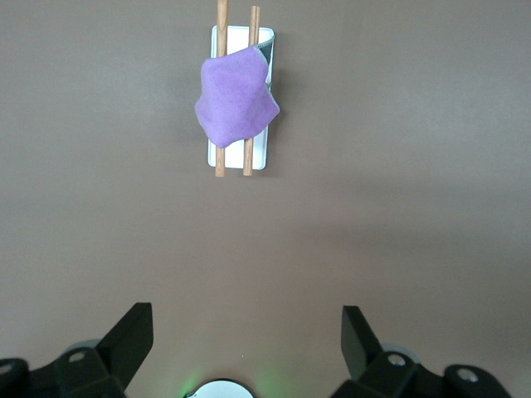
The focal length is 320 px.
Quick one: fingertip distance to the towel seen at (235, 98)?
34.8 cm.

